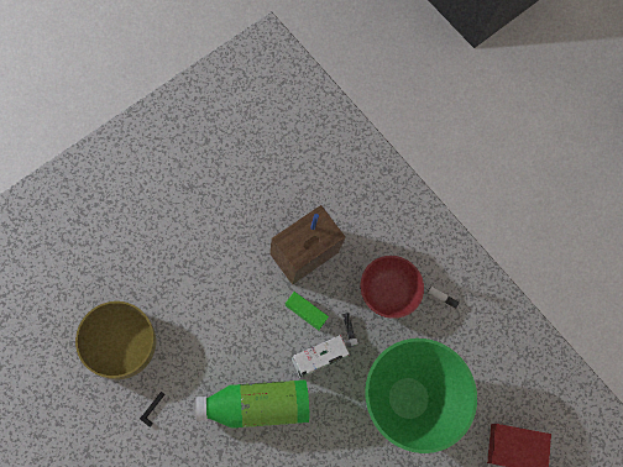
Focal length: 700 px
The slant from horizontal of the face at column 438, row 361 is 62°.
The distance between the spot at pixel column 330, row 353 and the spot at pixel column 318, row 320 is 5.3cm.
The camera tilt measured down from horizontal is 72°.
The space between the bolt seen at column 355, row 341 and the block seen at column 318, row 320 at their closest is 2.0cm.
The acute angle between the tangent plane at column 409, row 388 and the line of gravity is 90°.
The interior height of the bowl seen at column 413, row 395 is 7.0cm.
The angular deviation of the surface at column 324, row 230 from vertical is 89°.
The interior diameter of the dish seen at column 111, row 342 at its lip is 9.3cm.
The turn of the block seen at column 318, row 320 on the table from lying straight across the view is 36°.
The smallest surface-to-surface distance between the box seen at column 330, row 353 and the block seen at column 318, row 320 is 2.0cm.
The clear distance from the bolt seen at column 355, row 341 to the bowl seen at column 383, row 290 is 2.6cm.
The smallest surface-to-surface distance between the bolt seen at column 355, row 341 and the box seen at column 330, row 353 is 0.8cm.
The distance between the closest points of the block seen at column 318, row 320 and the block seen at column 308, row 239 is 1.3cm.
